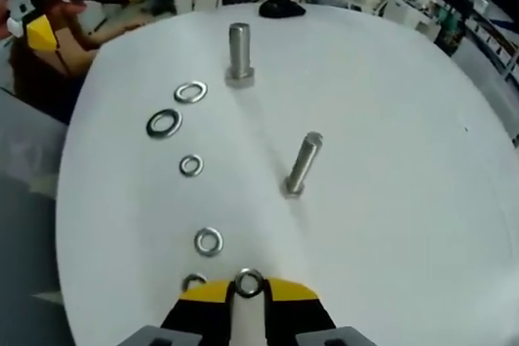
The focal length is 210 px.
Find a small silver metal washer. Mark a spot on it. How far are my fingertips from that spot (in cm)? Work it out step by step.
Where the fingertips would meet: at (247, 283), depth ≈ 12.5 cm
Small silver metal washer: at (205, 251), depth ≈ 13.2 cm
Forward = object depth − fingertip depth = 13.2 − 12.5 = 0.7 cm
Right of the fingertips ≈ -2.8 cm
Down from the fingertips ≈ -2.0 cm
Total distance = √(forward² + right² + down²) = √(0.7² + (-2.8)² + (-2.0)²) = 3.5 cm
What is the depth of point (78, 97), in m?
0.223
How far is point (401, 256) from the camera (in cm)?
12.3
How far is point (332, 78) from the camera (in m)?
0.208
